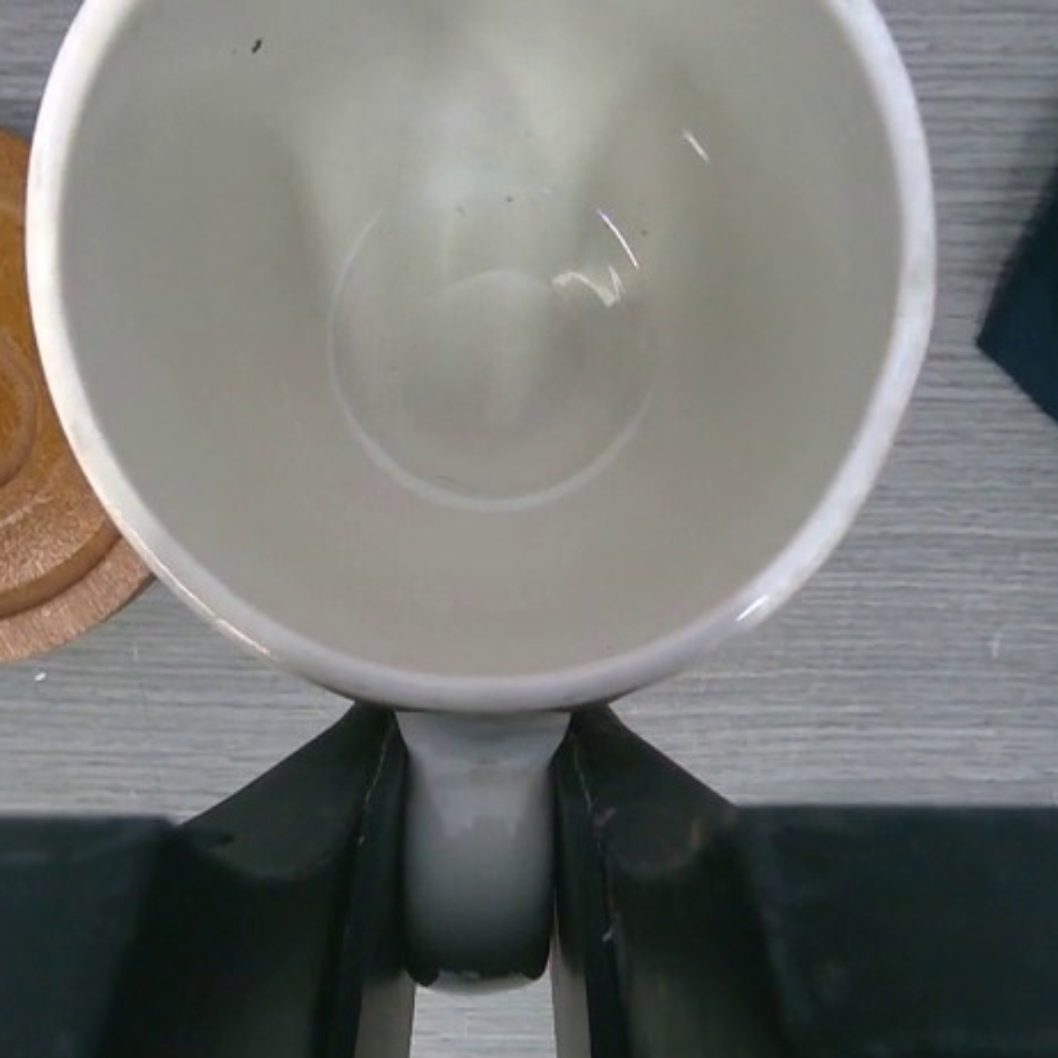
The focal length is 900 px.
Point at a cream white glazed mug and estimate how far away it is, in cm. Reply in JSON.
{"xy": [486, 333], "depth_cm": 14.2}
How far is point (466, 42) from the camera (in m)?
0.114
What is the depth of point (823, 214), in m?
0.092
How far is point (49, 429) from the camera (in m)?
0.181
